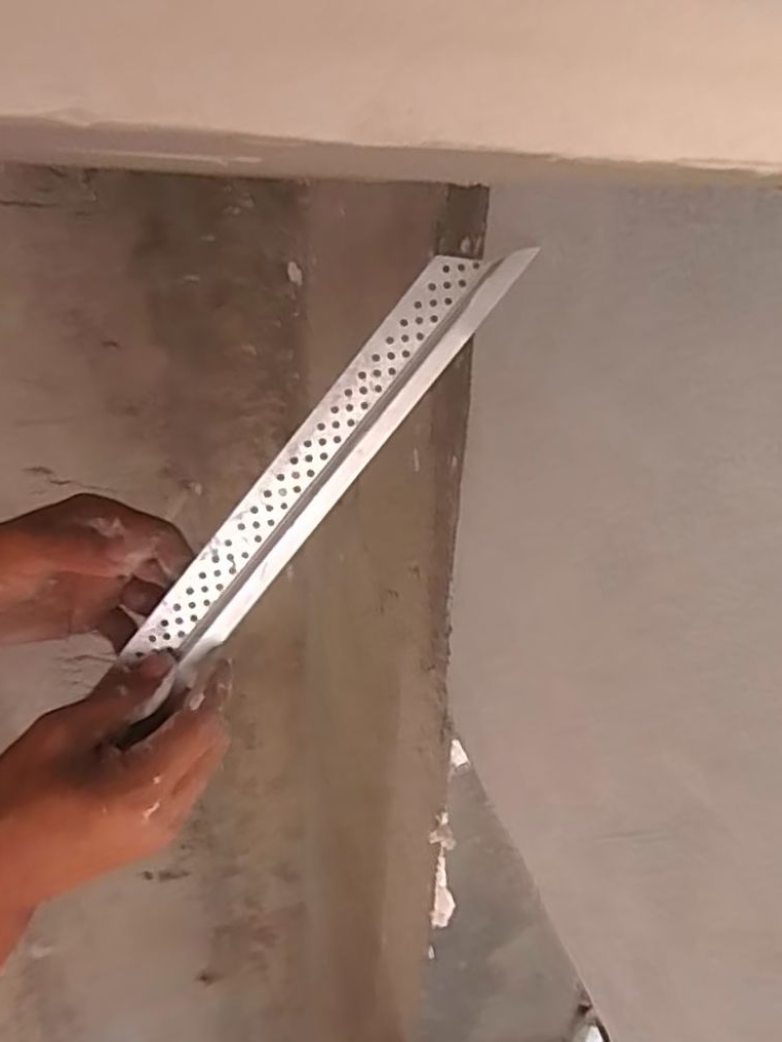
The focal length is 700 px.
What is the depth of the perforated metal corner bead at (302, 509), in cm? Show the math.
Opposite edges: (517, 250), (139, 719)
True span: about 30.5 cm
Span in the image = sqrt((517 - 139)^2 + (719 - 250)^2) = 602 px
Depth = focal length * true span / span in the image = 700 * 30.5 / 602 = 35.5 cm
